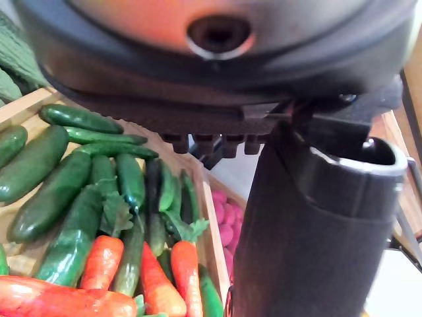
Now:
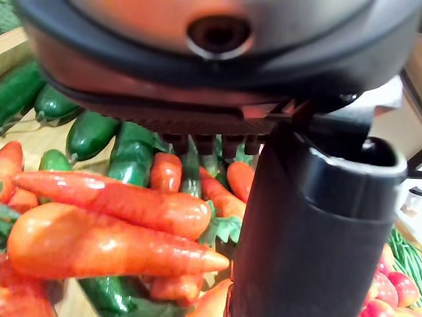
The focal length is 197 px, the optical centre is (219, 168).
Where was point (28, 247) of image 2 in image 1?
out of view
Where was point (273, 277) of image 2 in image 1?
on the gripper
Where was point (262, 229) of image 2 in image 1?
on the gripper
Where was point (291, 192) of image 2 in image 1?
on the gripper
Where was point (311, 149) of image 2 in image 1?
on the gripper
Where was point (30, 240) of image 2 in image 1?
out of view
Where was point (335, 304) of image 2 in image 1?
on the gripper
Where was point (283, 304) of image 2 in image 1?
on the gripper
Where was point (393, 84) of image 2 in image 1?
on the gripper
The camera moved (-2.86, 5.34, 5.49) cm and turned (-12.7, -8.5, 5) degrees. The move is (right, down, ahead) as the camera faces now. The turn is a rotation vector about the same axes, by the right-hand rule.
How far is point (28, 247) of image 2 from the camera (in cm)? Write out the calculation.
In image 1: out of view, so can't triangulate
Depth by eye ≈ 10.2 cm
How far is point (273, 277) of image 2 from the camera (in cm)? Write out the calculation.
In image 1: it moves with the camera, so can't triangulate
Depth by eye ≈ 6.2 cm
